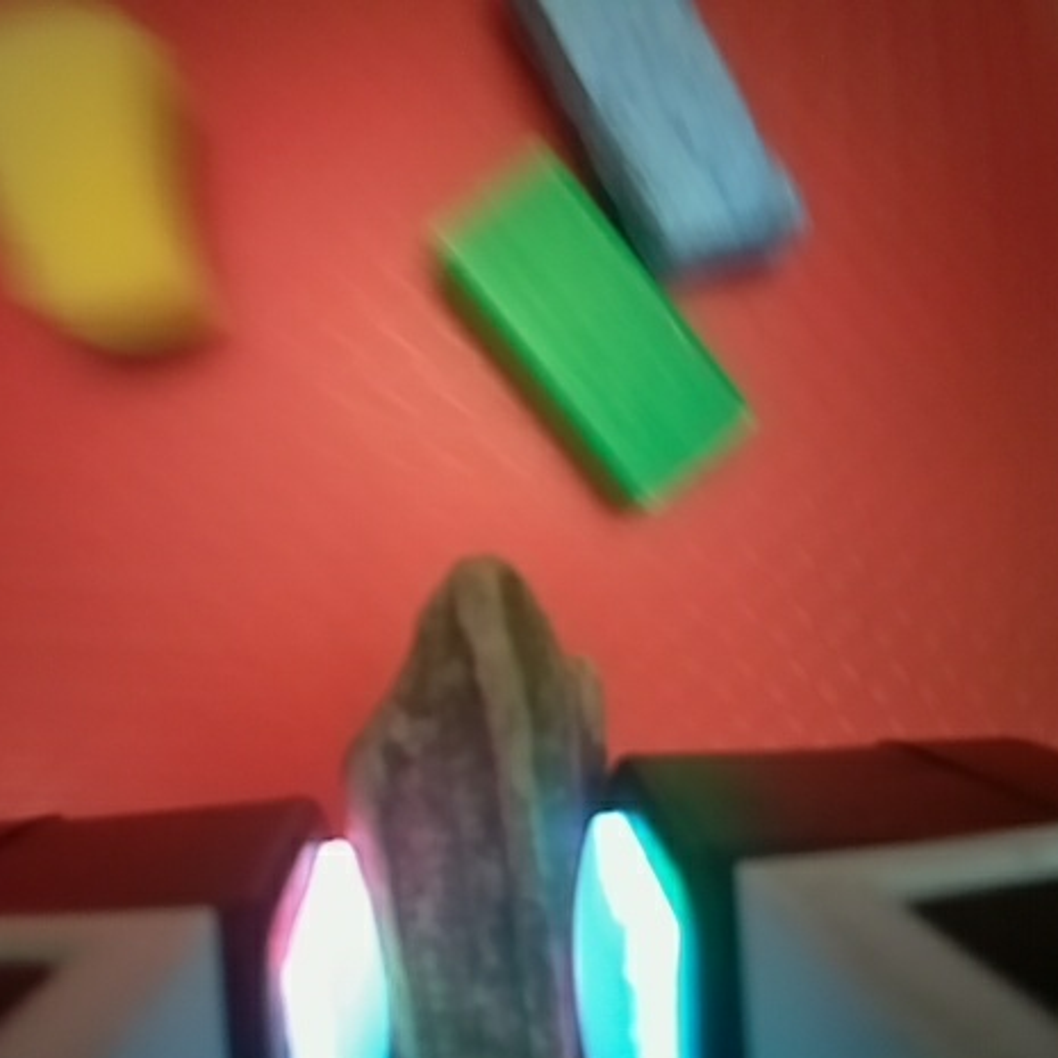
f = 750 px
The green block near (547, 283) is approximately 1.2 inches in width.
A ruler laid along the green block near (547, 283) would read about 2.4 inches.
